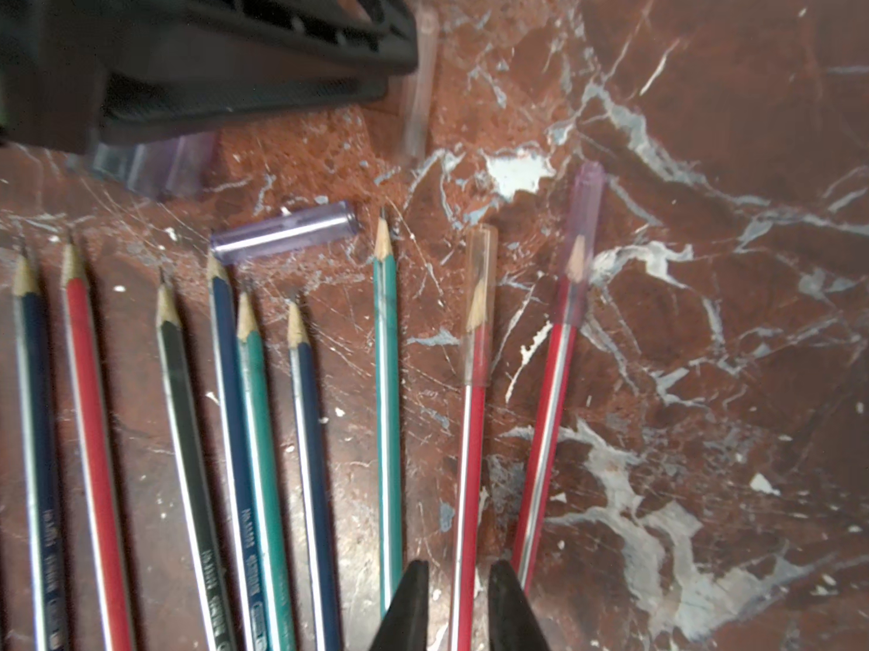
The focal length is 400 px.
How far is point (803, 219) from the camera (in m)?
0.123
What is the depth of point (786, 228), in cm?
12.3
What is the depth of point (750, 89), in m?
0.125
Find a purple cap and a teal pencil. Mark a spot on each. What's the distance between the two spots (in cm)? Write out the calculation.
Purple cap: pixel (318, 225), depth ≈ 12.4 cm
Teal pencil: pixel (384, 254), depth ≈ 12.7 cm
Difference in the image plane ≈ 2.2 cm
Depth difference = 12.7 - 12.4 = 0.3 cm
Total distance = √(difference in the image plane² + depth difference²) = √(2.2² + 0.3²) = 2.2 cm
